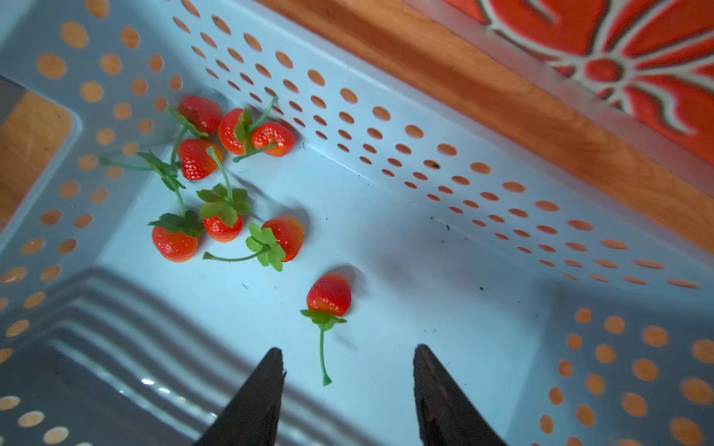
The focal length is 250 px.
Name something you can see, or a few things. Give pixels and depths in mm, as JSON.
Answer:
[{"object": "loose berries", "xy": [196, 161], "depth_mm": 150}]

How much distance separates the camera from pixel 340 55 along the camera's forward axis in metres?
0.091

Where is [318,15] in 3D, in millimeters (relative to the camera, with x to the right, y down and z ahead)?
(-24, -145, 191)

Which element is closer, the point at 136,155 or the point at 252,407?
the point at 252,407

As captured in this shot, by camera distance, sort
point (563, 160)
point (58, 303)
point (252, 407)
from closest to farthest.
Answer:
point (252, 407)
point (58, 303)
point (563, 160)

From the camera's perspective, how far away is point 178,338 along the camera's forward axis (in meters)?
0.155

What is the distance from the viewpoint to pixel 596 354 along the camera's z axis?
127 mm

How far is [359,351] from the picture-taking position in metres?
0.156

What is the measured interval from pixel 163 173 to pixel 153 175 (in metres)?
0.030

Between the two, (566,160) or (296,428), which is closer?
(296,428)

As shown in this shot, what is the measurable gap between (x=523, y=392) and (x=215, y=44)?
0.249 m

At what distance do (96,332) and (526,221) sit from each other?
24.9 cm

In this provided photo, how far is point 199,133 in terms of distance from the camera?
15.6 cm

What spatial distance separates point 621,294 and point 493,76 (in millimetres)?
155

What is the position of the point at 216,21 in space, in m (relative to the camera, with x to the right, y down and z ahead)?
(-0.056, -0.078, 0.106)

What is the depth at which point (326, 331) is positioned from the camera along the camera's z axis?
0.515ft

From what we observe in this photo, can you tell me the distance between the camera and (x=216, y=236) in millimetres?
149

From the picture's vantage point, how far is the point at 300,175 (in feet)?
0.556
